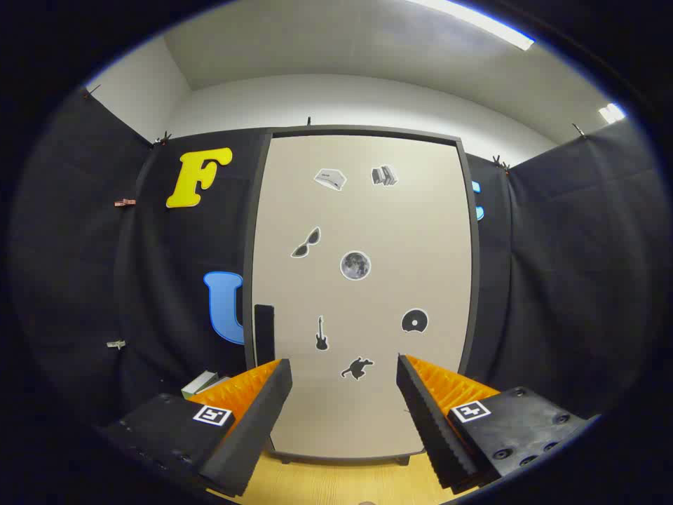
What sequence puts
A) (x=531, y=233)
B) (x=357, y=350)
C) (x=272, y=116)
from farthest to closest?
(x=272, y=116), (x=531, y=233), (x=357, y=350)

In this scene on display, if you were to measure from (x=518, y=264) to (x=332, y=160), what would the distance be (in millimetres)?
1052

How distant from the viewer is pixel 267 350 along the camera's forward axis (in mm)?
326

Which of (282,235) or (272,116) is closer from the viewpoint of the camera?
(282,235)

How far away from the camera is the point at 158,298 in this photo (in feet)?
2.797

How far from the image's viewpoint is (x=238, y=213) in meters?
0.916

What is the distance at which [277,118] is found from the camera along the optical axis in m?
1.132

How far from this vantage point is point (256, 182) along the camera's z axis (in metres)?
0.369

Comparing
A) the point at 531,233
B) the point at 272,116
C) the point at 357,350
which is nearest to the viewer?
the point at 357,350

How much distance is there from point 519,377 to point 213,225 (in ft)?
5.460

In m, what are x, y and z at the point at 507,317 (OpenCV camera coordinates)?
(0.841, 0.356, 0.857)

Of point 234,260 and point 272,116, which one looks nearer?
point 234,260

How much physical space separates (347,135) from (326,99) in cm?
119.8

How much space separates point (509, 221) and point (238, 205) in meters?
1.298

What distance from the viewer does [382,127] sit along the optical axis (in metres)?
0.367

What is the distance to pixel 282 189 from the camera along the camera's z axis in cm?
36.3

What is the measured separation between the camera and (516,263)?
87.8 cm

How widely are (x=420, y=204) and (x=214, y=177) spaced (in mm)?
993

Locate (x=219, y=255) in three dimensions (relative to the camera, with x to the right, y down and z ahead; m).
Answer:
(-0.507, 0.011, 0.904)

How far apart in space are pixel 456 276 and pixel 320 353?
0.822ft

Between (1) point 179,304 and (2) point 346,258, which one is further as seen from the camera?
(1) point 179,304

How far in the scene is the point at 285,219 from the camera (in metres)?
0.354

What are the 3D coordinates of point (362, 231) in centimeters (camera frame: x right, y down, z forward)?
(3.9, -3.7, 34.2)
